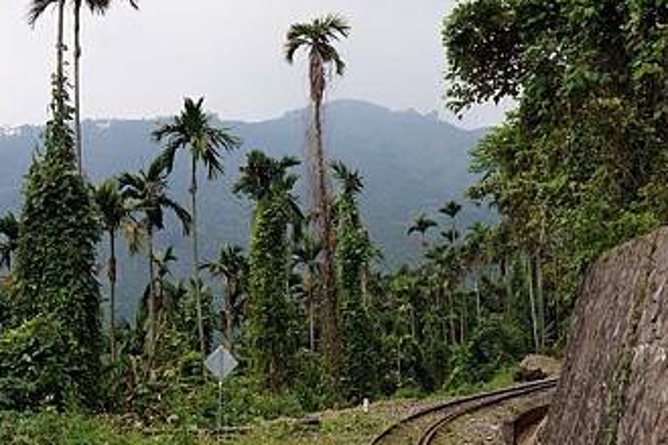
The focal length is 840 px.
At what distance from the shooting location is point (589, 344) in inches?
613

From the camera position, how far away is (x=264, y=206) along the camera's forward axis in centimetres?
3628

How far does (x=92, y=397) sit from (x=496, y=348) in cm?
3416

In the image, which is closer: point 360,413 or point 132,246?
point 360,413

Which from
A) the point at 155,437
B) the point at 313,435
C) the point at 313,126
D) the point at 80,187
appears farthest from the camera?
the point at 313,126

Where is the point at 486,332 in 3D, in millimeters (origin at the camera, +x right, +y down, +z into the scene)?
(9416, 6781, 51103)

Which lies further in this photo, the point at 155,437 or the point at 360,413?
the point at 360,413

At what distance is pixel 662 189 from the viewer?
14218 mm

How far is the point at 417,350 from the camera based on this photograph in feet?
175

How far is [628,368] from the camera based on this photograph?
503 inches

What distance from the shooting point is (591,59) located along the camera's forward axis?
49.5ft

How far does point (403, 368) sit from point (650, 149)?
4002cm

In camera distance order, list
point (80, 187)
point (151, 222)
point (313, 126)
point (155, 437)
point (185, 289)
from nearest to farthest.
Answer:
point (155, 437), point (80, 187), point (313, 126), point (151, 222), point (185, 289)

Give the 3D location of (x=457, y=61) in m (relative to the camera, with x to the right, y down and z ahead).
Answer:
(2.53, -3.25, 17.15)

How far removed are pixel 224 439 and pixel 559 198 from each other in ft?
27.9

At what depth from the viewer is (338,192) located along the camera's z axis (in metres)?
41.5

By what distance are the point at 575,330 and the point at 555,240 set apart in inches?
135

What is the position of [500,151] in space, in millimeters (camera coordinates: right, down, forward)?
(4003, -1695, 20084)

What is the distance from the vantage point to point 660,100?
14228 mm

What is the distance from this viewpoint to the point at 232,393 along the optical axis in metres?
23.0

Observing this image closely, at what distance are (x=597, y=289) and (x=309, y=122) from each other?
58.5 feet

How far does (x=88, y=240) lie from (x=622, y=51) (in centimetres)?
1409

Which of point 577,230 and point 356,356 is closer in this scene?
point 577,230
